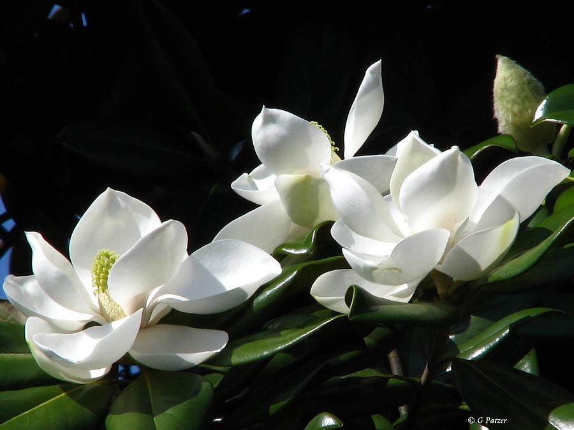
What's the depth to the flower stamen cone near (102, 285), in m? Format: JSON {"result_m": 0.785}
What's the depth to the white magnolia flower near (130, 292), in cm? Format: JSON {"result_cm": 75.8}
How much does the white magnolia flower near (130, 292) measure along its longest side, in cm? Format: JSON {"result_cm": 17.9}
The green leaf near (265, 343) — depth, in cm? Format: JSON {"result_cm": 74.1}
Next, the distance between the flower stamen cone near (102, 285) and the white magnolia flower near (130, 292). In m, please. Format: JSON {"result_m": 0.036}
